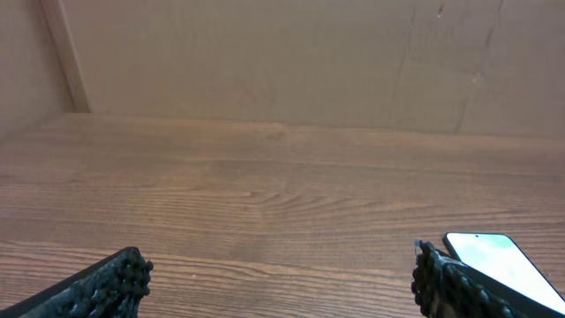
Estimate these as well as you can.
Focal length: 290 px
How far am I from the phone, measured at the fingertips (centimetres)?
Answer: 32.3 centimeters.
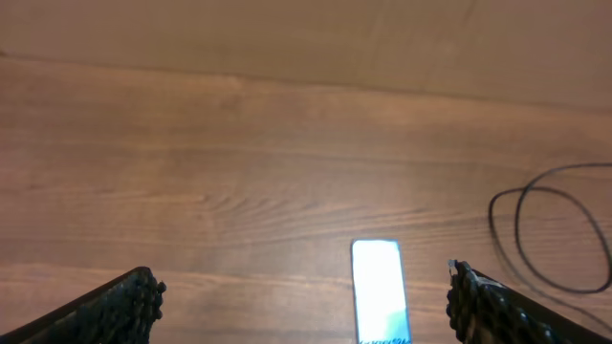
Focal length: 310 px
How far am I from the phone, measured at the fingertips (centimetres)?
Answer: 41.0 centimeters.
